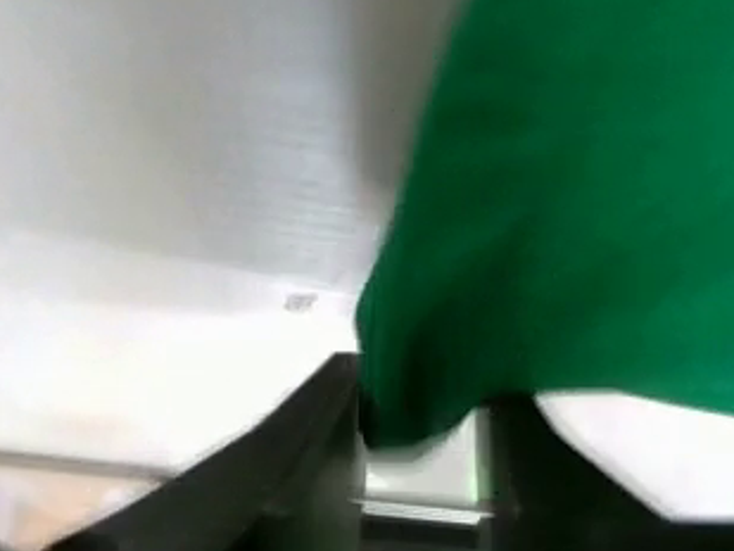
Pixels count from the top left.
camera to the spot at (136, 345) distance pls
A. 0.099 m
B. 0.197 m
B
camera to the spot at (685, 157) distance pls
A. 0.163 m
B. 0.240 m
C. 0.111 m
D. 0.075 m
C
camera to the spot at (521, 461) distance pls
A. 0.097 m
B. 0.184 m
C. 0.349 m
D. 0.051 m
A
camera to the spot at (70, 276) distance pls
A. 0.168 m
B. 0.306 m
A
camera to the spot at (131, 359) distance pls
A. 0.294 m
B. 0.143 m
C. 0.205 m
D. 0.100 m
C
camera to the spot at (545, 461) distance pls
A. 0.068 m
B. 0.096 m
B
